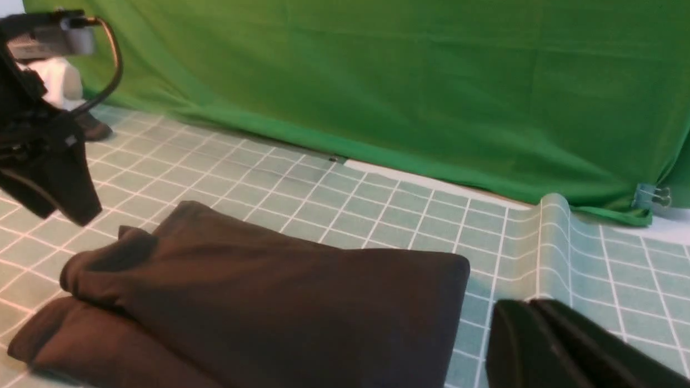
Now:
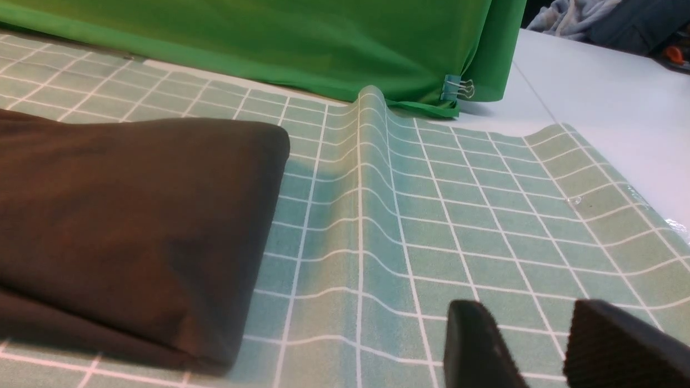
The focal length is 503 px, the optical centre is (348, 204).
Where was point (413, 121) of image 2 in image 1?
[599, 229]
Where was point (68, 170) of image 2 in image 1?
[294, 299]
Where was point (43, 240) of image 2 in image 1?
[278, 367]
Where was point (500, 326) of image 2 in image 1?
out of view
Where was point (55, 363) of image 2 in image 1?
out of view
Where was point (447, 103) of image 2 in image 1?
[639, 211]
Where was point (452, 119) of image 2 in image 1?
[644, 226]
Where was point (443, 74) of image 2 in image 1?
[635, 182]
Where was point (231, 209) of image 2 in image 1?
[418, 346]
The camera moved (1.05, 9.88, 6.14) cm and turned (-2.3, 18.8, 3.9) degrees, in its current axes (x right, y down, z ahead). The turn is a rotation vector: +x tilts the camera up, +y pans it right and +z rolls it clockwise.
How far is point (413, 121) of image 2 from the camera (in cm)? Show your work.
In image 1: (599, 229)
Lens distortion: small
With the camera's turn undone = (599, 229) rotated by (2.3, -18.8, -3.9) degrees = (417, 197)
Parallax in y = 197 - 121 = 76 px
Pixels from centre = 197 - 204 = -7 px
Depth = (focal length * move down - pixels from centre * move ahead) / parallax = (503 * 9.88 - (-7) * 6.14) / 76 = (4969.64 - (-42.98)) / 76 = 5012.62 / 76 = 66.0 cm
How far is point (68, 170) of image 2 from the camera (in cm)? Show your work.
In image 1: (294, 299)
Lens distortion: small
With the camera's turn undone = (294, 299) rotated by (2.3, -18.8, -3.9) degrees = (122, 296)
Parallax in y = 296 - 170 = 126 px
Pixels from centre = 296 - 204 = 92 px
Depth = (focal length * move down - pixels from centre * move ahead) / parallax = (503 * 9.88 - 92 * 6.14) / 126 = (4969.64 - 564.88) / 126 = 4404.76 / 126 = 35.0 cm
